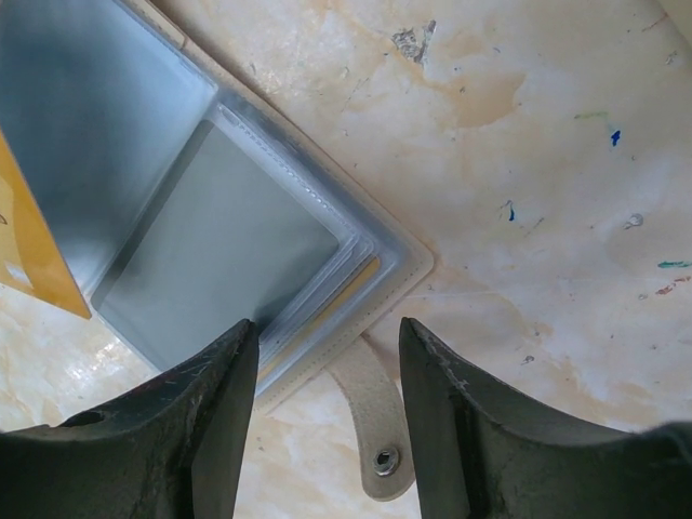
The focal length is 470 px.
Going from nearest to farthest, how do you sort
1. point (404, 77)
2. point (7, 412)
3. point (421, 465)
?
1. point (421, 465)
2. point (404, 77)
3. point (7, 412)

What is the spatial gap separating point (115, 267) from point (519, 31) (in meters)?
0.143

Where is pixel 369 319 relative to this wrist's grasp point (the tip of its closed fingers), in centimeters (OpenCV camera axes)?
(1.4, 0.0, 1.8)

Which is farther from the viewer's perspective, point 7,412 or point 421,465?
point 7,412

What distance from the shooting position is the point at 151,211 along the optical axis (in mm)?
147

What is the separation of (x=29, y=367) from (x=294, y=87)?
0.589 ft

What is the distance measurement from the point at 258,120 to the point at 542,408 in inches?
4.11

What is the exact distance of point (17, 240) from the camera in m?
0.128

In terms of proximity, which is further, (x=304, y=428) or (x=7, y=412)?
(x=7, y=412)

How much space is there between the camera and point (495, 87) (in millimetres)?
131

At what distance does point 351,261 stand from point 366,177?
30 mm

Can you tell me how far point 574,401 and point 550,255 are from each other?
58mm

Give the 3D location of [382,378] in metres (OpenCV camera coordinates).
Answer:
(0.013, 0.043, 0.167)

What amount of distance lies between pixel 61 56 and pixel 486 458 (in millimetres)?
157

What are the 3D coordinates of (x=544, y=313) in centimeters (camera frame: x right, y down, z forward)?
(6.5, 1.8, 15.5)

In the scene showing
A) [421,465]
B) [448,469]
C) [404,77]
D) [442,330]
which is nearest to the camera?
[448,469]

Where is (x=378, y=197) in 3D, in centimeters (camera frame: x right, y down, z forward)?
(1.0, -2.0, 14.9)

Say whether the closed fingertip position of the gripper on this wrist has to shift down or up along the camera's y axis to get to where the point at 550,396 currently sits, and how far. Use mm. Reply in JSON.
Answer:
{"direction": "down", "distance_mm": 27}

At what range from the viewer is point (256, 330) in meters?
0.141

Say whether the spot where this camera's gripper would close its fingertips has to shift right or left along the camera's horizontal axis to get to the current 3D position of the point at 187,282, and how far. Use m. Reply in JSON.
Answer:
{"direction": "left", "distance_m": 0.046}

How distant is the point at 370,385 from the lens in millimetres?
168

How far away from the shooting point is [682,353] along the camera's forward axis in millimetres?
151

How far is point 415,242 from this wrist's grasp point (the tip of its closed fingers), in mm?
39

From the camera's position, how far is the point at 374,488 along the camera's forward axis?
14.4 cm

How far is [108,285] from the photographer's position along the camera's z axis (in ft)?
0.525

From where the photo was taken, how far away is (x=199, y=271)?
5.84 inches

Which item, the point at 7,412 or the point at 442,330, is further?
the point at 7,412
